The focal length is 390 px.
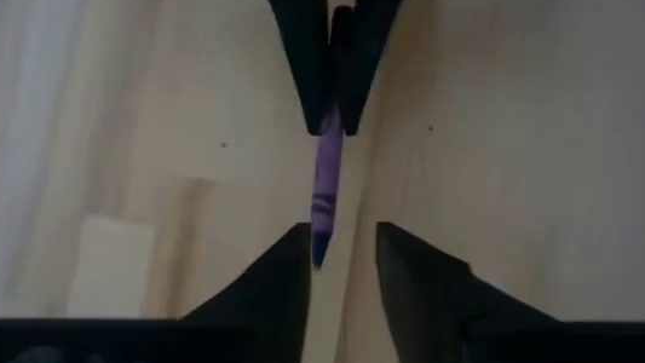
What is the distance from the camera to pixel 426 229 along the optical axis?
0.519 feet

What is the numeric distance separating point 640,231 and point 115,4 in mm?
255

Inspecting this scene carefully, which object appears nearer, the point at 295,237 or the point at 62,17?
the point at 295,237

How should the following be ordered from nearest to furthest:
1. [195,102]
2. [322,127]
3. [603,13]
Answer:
[322,127] → [603,13] → [195,102]

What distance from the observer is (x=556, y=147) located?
0.496ft

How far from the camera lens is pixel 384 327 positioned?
0.519 feet

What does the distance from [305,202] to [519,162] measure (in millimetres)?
87

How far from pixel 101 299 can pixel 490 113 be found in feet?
0.639

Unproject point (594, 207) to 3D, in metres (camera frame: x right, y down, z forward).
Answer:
(0.101, 0.010, 0.147)

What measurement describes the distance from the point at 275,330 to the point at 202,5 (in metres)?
0.178

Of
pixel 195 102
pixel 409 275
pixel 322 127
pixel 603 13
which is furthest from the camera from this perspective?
pixel 195 102

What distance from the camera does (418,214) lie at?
6.27 inches

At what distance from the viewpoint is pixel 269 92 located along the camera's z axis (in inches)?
6.98

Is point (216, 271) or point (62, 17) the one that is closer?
point (216, 271)

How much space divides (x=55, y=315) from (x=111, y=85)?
118mm

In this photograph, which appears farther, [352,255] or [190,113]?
[190,113]

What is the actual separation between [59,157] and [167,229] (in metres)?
0.074

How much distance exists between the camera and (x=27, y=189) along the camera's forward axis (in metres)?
0.200

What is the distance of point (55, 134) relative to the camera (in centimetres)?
19.9

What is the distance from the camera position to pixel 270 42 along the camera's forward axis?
179mm

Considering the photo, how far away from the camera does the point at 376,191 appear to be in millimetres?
164

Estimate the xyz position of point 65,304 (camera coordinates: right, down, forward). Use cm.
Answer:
(-12.6, 6.0, 18.9)

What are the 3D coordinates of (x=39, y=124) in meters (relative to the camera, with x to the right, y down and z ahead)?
(-0.150, -0.030, 0.202)
